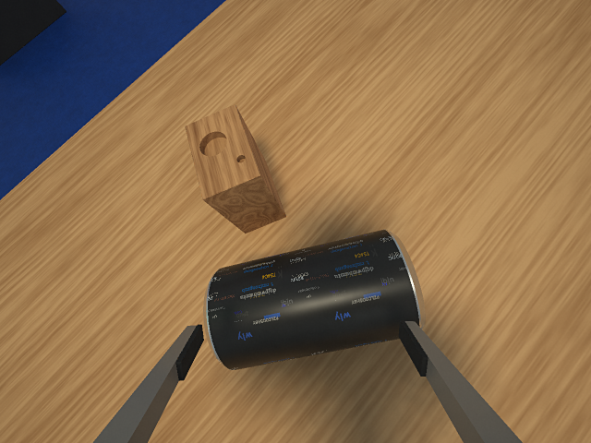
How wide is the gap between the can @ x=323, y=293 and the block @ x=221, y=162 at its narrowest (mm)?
36
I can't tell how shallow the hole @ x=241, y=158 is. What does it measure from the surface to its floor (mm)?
4
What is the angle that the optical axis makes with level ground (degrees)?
68
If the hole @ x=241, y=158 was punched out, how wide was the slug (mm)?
6
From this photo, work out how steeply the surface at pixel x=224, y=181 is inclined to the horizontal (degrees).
0
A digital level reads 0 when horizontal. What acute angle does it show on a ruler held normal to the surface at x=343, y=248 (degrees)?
48
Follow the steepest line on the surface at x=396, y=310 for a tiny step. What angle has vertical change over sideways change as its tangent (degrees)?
31
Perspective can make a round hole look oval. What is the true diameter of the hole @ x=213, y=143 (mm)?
20
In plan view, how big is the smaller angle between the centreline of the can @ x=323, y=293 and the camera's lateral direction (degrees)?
11
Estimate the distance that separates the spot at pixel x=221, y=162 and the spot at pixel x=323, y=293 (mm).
105
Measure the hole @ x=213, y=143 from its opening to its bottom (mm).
6
